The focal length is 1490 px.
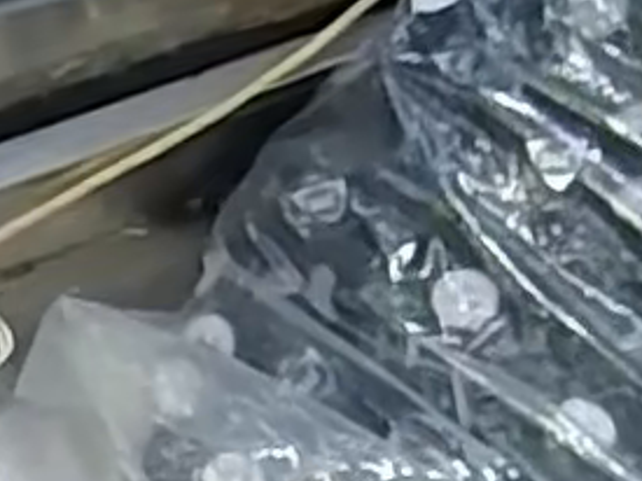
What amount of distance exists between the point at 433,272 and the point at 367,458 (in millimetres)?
64

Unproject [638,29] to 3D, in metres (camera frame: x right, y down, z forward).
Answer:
(0.096, -0.065, 0.489)

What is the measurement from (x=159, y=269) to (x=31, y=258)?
0.187ft

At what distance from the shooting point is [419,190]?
1.569 feet

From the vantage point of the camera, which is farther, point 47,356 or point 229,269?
point 229,269

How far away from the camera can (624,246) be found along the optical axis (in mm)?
474

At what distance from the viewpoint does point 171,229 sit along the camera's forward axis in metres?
0.564

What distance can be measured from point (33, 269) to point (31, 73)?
84 millimetres

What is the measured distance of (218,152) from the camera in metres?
0.561

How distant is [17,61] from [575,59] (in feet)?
0.568

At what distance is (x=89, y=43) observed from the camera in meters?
0.482

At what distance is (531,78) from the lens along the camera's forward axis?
482mm

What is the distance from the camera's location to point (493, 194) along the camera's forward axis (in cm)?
47.1

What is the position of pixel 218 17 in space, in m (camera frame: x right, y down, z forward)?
(-0.035, -0.076, 0.514)

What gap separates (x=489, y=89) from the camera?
1.574 ft

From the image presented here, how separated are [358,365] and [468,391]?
0.113ft

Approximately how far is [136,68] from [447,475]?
6.63 inches

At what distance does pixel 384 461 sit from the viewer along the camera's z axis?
1.454ft

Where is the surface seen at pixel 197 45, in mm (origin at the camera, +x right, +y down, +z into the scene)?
(-42, -67, 516)
